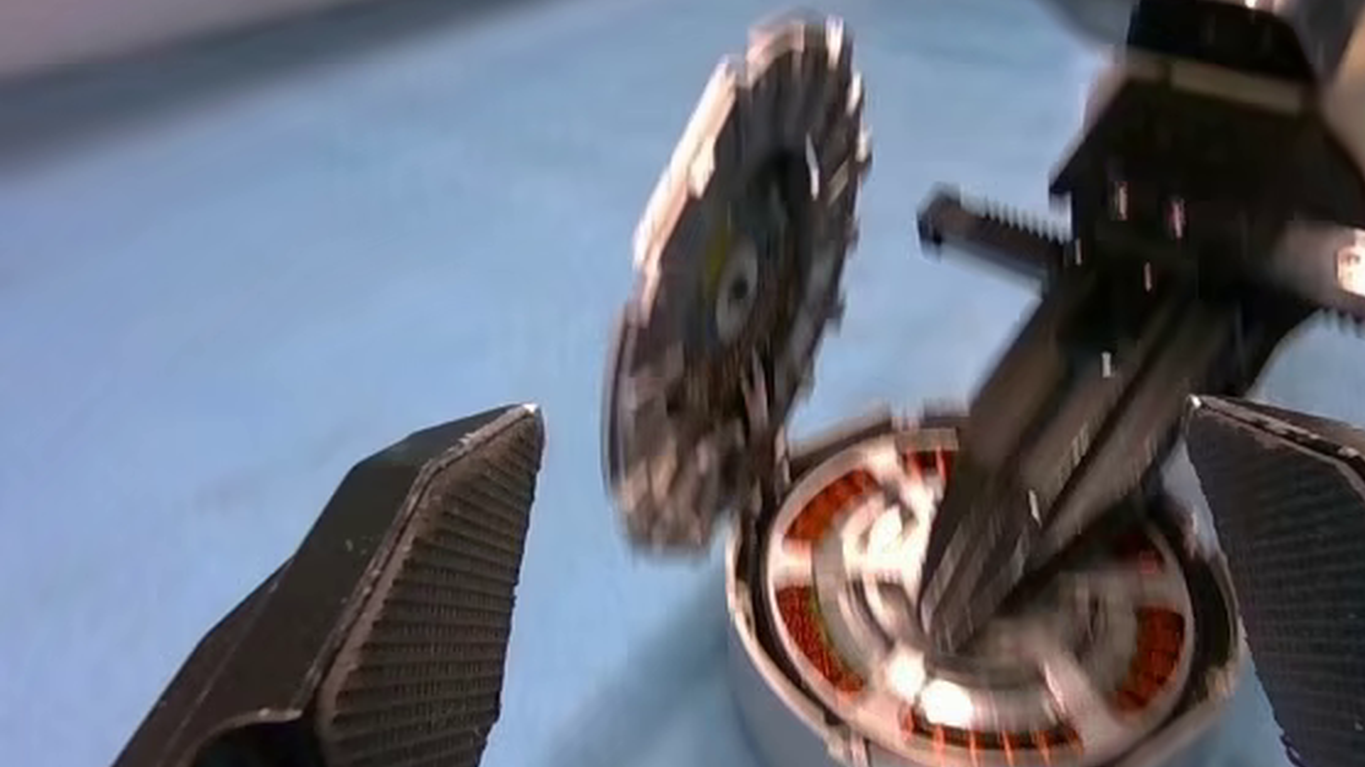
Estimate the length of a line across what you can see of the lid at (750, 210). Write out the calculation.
Actual size ≈ 8.7 cm
Endpoints: (679, 547), (792, 18)
Apparent size = √((792 - 679)² + (547 - 18)²) = 541 px
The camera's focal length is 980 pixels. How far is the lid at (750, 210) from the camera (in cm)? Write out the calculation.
Distance from the camera = focal length × actual size / apparent size = 980 × 8.7 / 541 = 15.8 cm
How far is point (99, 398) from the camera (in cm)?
27.7
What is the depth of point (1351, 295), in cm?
14.9
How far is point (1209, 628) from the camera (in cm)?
17.4
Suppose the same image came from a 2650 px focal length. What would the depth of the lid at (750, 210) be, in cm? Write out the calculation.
Distance from the camera = focal length × actual size / apparent size = 2650 × 8.7 / 541 = 42.6 cm
